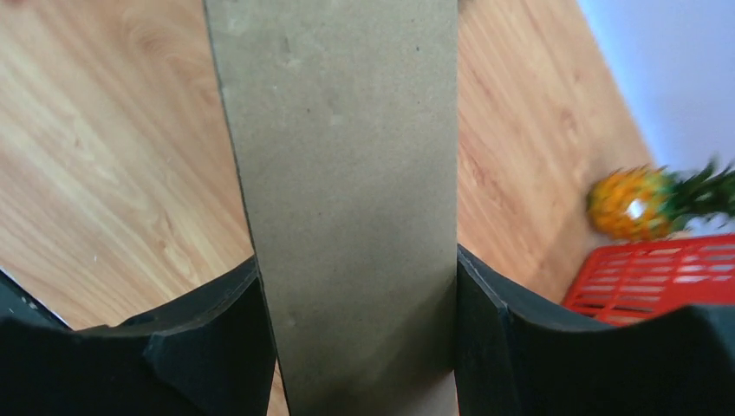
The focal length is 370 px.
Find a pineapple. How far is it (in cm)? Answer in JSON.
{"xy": [644, 201], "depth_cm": 45.3}
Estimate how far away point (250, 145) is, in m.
0.08
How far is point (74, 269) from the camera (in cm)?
24.3
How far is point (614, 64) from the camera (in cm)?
59.4
